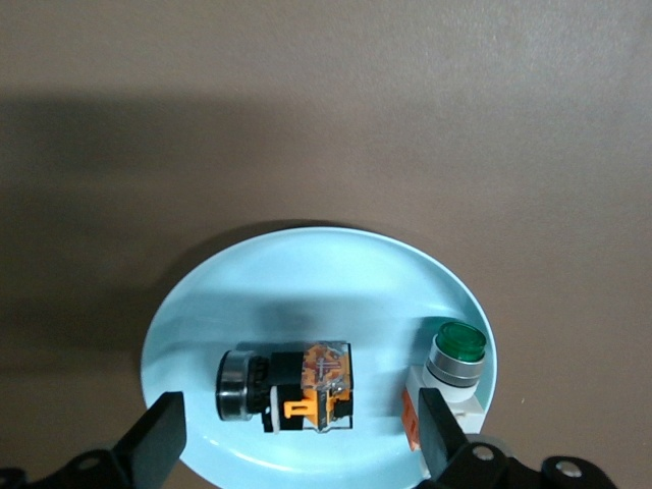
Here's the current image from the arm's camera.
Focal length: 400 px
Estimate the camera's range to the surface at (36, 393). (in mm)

224 millimetres

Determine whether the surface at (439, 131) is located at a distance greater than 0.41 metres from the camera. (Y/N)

N

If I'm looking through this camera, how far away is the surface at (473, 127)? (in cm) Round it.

18 centimetres

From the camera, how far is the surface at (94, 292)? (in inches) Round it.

8 inches

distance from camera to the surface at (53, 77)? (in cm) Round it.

16 centimetres

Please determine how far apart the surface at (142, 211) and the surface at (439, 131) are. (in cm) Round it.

14 centimetres

